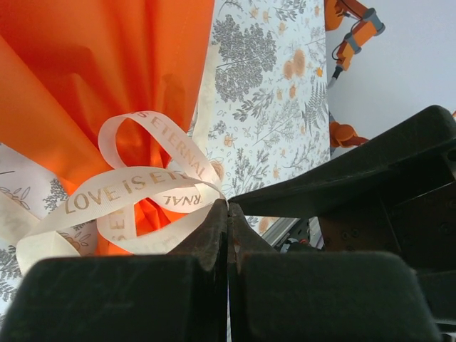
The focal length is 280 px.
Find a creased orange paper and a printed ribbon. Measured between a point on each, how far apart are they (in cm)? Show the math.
Creased orange paper: at (84, 62), depth: about 18.2 cm
Printed ribbon: at (107, 197), depth: about 15.8 cm
Offset in the image plane: about 9.0 cm
Depth offset = 18.2 - 15.8 = 2.4 cm
Straight-line distance = sqrt(offset in the image plane^2 + depth offset^2) = sqrt(9.0^2 + 2.4^2) = 9.3 cm
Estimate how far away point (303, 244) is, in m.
0.516
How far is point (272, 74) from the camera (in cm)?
43.6
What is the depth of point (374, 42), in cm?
57.6
